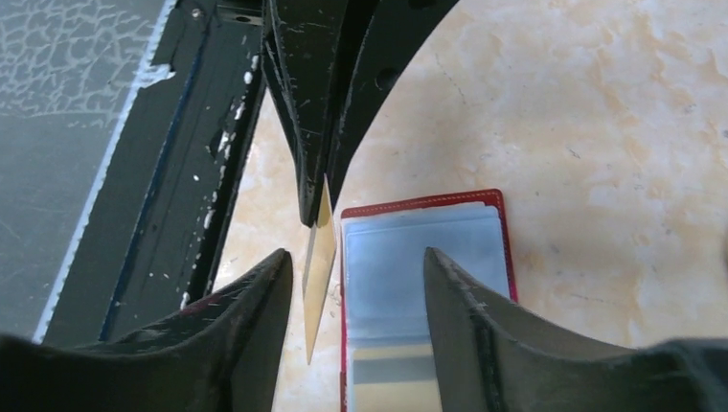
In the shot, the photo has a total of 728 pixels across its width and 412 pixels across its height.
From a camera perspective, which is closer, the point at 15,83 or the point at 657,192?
the point at 657,192

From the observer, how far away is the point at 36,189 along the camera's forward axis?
37.5cm

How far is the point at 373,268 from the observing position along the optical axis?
0.25 m

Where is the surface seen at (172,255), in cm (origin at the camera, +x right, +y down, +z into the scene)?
(-14.3, 3.7, 31.1)

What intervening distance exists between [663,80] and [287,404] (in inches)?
11.83

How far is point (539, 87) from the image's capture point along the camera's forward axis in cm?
26.9

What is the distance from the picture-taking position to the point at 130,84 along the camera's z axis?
38.5cm

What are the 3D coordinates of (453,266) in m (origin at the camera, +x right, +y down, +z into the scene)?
(0.027, 0.018, 0.125)

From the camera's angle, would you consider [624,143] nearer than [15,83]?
Yes

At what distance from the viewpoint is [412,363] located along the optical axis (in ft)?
0.74

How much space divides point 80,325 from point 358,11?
320mm

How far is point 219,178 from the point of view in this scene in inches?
12.68

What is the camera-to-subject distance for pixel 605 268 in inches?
8.76

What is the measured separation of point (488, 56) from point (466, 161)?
0.270ft

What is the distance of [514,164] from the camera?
0.26 meters

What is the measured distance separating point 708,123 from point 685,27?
69 mm

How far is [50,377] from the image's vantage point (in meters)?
0.04

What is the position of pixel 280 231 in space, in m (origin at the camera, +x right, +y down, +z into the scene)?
(-0.059, 0.018, 0.292)

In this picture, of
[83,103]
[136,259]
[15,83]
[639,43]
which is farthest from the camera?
[15,83]

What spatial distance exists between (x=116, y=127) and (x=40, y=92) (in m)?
0.13

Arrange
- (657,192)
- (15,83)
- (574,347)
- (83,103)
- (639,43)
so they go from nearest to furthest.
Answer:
(574,347), (657,192), (639,43), (83,103), (15,83)

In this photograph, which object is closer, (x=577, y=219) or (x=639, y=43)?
(x=577, y=219)

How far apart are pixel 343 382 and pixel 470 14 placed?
270 millimetres
